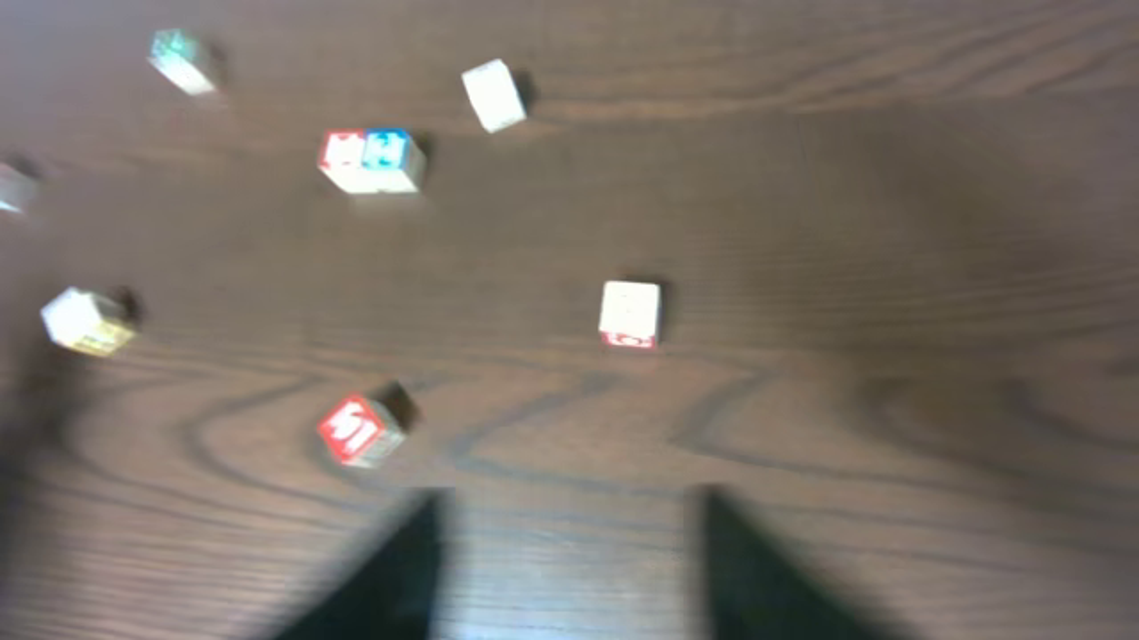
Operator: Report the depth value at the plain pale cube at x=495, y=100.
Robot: The plain pale cube at x=495, y=100 appears at a camera distance of 15.8 in.
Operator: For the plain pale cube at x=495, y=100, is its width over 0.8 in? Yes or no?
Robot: yes
